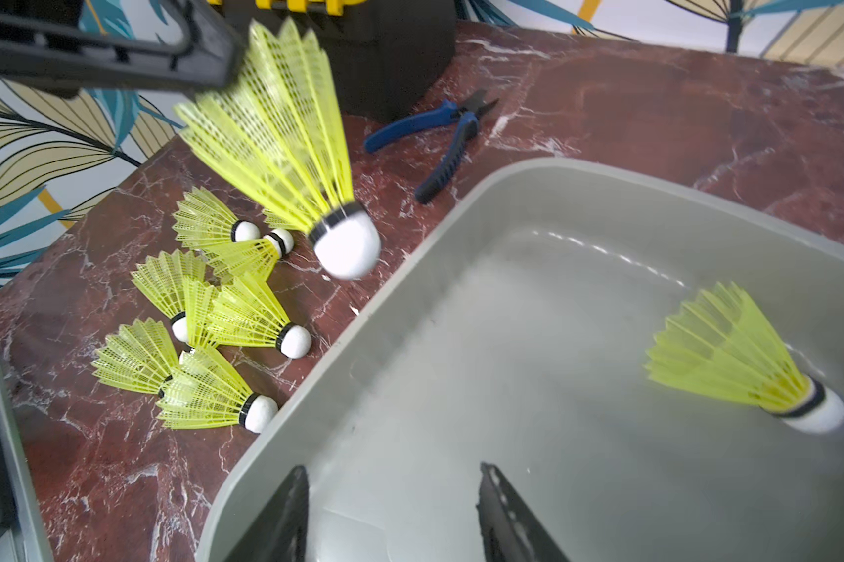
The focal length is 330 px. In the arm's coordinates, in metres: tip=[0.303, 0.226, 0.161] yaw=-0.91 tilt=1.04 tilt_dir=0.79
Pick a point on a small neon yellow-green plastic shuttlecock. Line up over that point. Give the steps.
Small neon yellow-green plastic shuttlecock: at (209, 398)
Where the gripper would land: (442, 501)
Gap right in the image: about -0.182 m
Gap up in the image: about 0.068 m
Image right, in the arm's axes = (cos(yaw), sin(yaw)) = (cos(-0.91), sin(-0.91)) = (0.614, -0.790)
Image up, in the arm's axes = (-sin(yaw), cos(yaw)) = (0.790, 0.614)
Move = gap right * image right + gap up * image up = -0.182 * (0.614, -0.790) + 0.068 * (0.790, 0.614) = (-0.058, 0.186) m
Goal = tip + move = (0.303, 0.226) + (-0.058, 0.186) = (0.245, 0.412) m
Length of the move = sqrt((-0.058)^2 + 0.186^2) = 0.195 m
Lined up already (within 0.02 m)? 0.195 >= 0.02, so no
